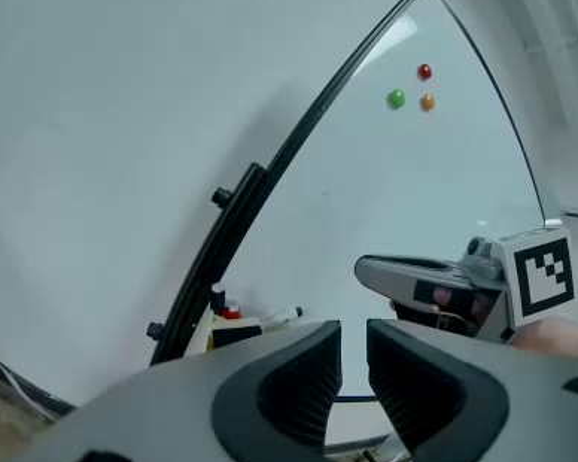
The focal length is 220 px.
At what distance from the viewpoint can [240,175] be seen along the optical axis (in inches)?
10.83

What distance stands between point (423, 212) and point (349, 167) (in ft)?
0.60

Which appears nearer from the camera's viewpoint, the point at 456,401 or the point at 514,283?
the point at 456,401

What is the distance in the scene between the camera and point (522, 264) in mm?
103

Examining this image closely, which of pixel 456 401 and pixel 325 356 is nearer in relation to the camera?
pixel 456 401

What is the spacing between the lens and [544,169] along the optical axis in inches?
45.69

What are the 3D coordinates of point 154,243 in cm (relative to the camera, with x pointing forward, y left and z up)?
(26.9, 16.5, -1.7)

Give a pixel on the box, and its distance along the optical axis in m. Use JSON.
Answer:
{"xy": [231, 324], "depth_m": 0.238}

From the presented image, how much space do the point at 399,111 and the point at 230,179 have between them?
28.6 cm

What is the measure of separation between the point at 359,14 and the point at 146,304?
523 mm

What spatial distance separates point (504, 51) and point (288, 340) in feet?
6.57

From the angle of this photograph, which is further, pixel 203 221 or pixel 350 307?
pixel 350 307

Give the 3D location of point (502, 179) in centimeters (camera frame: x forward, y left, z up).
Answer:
(43.6, -58.6, 14.0)

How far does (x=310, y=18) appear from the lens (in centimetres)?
24.7

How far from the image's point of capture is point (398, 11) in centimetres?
26.5

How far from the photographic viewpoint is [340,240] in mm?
328

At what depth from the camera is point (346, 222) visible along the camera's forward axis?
0.32 metres

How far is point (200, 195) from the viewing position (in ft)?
0.89
